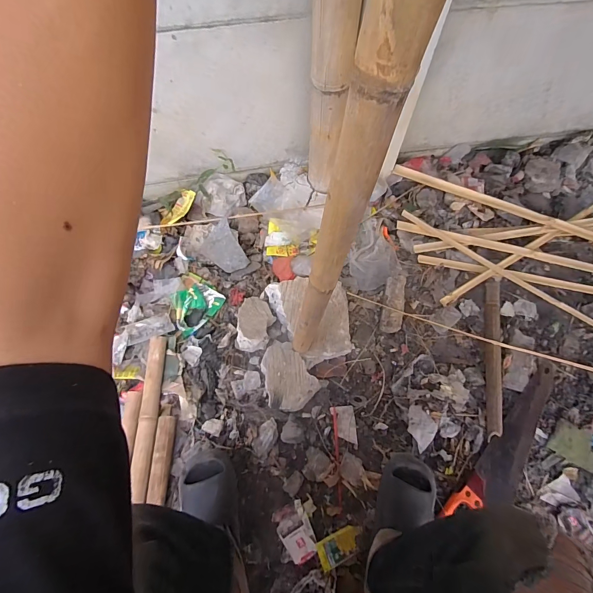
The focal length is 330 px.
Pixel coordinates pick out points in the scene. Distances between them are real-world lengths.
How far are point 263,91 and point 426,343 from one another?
0.770 metres

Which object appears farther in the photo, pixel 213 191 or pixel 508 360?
pixel 213 191

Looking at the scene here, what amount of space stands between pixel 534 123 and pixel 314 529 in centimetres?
130.2

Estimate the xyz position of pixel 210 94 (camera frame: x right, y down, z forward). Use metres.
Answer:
(-0.207, -0.490, 0.806)

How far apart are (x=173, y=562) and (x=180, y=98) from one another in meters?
0.883

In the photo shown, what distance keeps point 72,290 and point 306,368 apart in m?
0.685

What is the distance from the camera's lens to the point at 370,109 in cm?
25.0

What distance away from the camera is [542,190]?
105.3cm

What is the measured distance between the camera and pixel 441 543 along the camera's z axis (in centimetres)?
43.0

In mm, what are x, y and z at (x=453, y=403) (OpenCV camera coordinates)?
(386, 263, 793)

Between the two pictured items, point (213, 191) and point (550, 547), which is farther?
point (213, 191)

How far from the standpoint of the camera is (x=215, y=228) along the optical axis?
98.7 centimetres

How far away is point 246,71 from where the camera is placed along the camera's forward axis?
30.56 inches

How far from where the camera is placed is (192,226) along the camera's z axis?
101.9cm

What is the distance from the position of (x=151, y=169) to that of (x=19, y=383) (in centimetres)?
96.3

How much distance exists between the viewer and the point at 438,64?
0.803 m

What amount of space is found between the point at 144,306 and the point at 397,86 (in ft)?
2.860

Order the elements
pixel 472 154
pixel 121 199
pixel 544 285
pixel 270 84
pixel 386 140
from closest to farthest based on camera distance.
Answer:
pixel 121 199, pixel 386 140, pixel 270 84, pixel 544 285, pixel 472 154

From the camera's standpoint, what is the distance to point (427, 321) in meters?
0.875

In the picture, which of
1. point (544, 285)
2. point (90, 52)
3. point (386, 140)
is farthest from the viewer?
point (544, 285)

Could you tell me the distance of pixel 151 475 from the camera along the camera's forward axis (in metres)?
0.738

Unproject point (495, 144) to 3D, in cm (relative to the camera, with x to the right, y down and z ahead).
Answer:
(65.4, -49.6, 105.4)

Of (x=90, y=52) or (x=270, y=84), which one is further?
(x=270, y=84)
